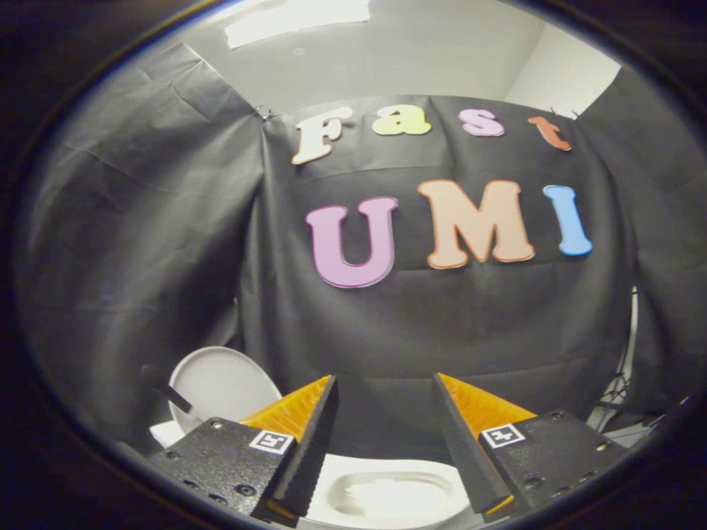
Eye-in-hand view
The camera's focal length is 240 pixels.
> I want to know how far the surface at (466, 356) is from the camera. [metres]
Roughly 0.590 m.
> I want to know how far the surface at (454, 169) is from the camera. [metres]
Roughly 0.732 m.
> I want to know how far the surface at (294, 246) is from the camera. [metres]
Roughly 0.829 m.
